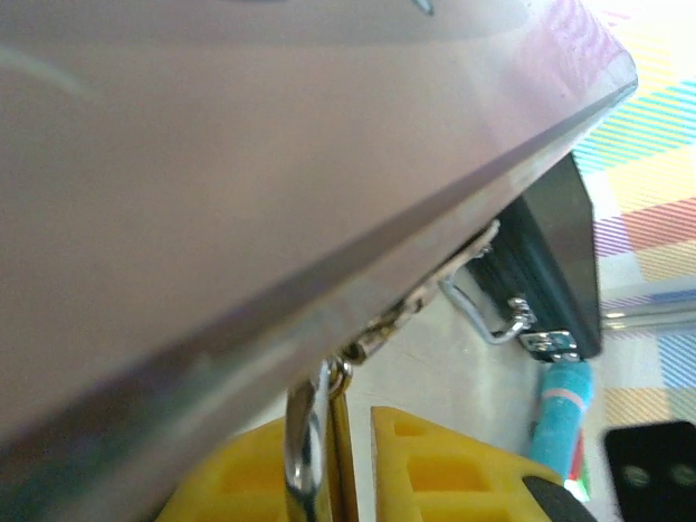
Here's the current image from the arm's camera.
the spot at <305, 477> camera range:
6.3 centimetres
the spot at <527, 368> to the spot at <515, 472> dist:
40.1 centimetres
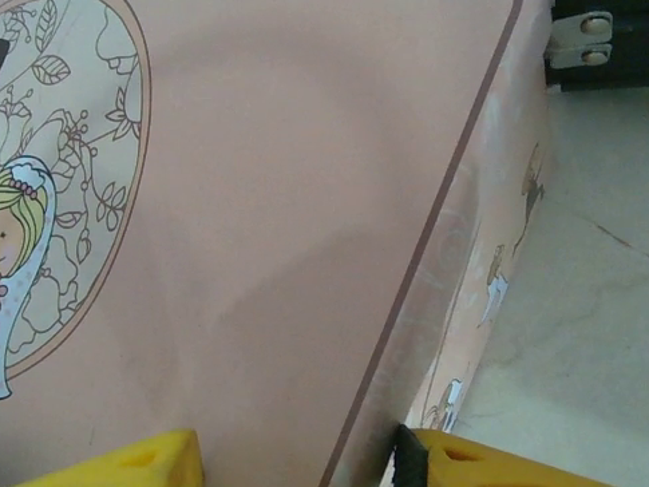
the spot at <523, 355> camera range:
15.3 centimetres
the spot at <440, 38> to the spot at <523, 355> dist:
9.6 centimetres
